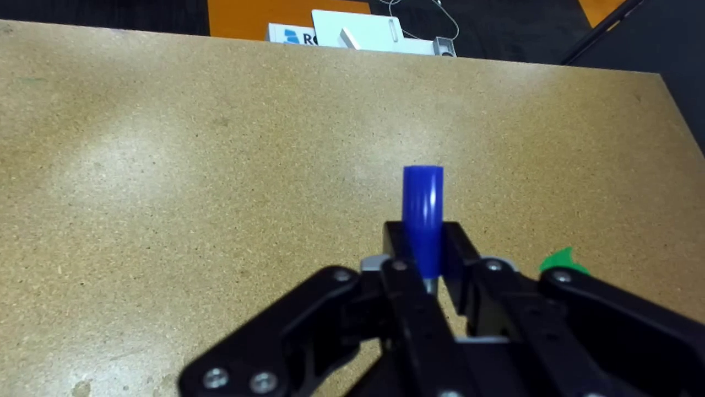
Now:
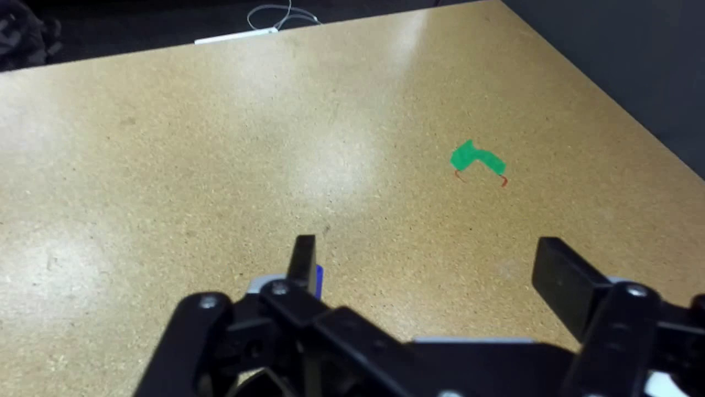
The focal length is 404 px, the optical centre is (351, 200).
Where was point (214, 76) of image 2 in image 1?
[322, 91]
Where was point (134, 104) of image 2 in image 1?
[233, 103]
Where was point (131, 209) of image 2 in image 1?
[195, 226]
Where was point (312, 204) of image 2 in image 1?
hidden
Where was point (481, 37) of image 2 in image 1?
[623, 120]
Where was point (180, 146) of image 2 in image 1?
[264, 166]
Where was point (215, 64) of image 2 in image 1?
[328, 76]
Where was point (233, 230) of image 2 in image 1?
[286, 282]
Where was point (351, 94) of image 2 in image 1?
[457, 152]
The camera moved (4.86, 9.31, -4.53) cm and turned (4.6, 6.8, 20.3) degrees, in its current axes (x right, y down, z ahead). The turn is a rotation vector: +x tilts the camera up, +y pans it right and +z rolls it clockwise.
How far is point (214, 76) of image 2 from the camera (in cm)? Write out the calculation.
In image 1: (322, 91)
Lens distortion: small
With the camera's turn undone = (322, 91) rotated by (-4.6, -6.8, -20.3) degrees = (244, 148)
Disparity in y = 148 − 76 = 72 px
Pixels from centre = 148 − 200 = -52 px
Depth = (focal length × move down − pixels from centre × move ahead) / disparity = (404 × 9.31 − (-52) × (-4.53)) / 72 = (3761.24 − 235.56) / 72 = 3525.68 / 72 = 49.0 cm
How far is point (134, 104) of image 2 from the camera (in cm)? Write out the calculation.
In image 1: (233, 103)
Lens distortion: small
With the camera's turn undone = (233, 103) rotated by (-4.6, -6.8, -20.3) degrees = (159, 189)
Disparity in y = 189 − 104 = 85 px
Pixels from centre = 189 − 200 = -11 px
Depth = (focal length × move down − pixels from centre × move ahead) / disparity = (404 × 9.31 − (-11) × (-4.53)) / 85 = (3761.24 − 49.83) / 85 = 3711.41 / 85 = 43.7 cm
